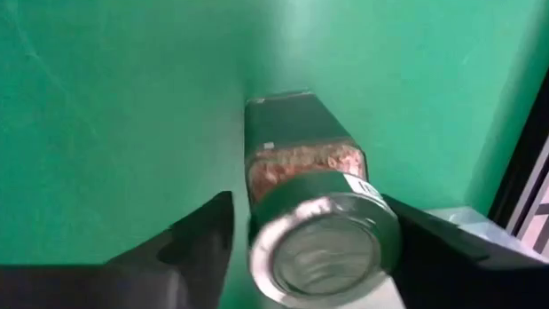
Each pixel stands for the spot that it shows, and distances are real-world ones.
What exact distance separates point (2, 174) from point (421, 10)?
0.256m

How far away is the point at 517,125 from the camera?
0.634ft

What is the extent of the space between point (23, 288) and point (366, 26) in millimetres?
168

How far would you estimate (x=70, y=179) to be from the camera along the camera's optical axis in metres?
0.175

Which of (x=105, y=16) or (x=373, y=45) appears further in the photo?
(x=373, y=45)

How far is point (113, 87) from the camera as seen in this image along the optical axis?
0.154m

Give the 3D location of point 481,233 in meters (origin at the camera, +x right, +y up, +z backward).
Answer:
(0.136, -0.052, -0.186)

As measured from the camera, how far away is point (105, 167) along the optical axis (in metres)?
0.174

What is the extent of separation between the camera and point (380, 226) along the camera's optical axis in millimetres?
75

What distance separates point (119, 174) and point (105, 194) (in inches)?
0.70

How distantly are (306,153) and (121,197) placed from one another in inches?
5.65

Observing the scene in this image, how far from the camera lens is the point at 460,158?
0.654 feet

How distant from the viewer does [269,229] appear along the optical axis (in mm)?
72

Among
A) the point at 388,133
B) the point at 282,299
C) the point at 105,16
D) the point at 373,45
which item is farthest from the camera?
the point at 388,133

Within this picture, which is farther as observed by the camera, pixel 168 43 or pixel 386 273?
pixel 168 43

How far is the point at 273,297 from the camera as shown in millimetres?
80

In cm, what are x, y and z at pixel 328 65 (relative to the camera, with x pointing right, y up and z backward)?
(3.1, 5.0, -16.2)

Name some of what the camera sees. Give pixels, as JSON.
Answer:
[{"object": "dark green jar", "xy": [300, 172]}]
